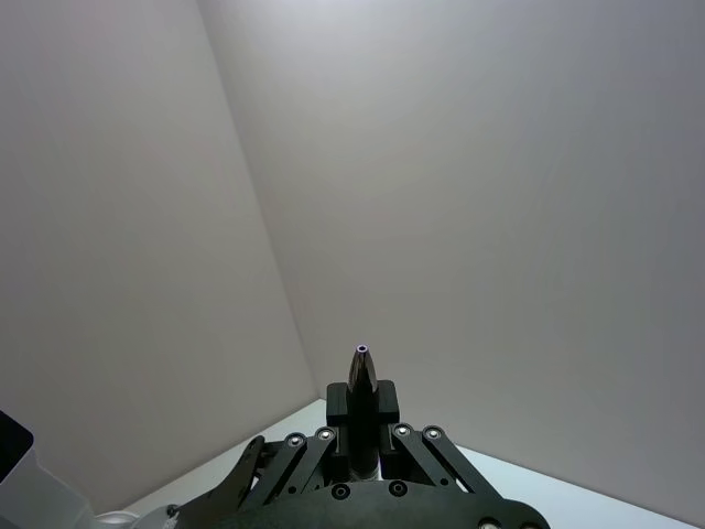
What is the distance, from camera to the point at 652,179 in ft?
1.246

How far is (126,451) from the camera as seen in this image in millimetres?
780

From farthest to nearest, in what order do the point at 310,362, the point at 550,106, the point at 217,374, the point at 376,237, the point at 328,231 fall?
1. the point at 310,362
2. the point at 217,374
3. the point at 328,231
4. the point at 376,237
5. the point at 550,106

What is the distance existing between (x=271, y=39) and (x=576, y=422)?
2.402 feet

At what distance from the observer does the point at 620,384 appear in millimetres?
466

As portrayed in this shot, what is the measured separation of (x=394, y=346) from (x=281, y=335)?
31.5 centimetres

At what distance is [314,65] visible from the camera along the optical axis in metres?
0.666

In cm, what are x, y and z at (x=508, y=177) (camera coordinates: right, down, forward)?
(17.6, -9.8, 48.6)

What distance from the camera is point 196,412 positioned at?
33.68 inches

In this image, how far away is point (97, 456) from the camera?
0.756 metres

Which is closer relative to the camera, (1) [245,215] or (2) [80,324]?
(2) [80,324]

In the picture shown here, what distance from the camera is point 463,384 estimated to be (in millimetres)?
656

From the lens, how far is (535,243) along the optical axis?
0.488 meters

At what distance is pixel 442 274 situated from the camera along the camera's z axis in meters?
0.613

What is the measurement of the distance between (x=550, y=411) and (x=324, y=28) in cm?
61.1

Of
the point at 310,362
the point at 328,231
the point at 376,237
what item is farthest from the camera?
the point at 310,362

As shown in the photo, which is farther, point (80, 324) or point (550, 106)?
point (80, 324)

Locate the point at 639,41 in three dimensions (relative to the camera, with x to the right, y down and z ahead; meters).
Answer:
(0.238, -0.185, 0.355)

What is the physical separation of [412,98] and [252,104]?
16.14 inches

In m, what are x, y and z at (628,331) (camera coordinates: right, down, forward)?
(0.284, 0.068, 0.441)

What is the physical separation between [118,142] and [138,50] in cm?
17.5

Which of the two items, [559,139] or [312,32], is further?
[312,32]

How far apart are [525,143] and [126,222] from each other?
66.7 centimetres
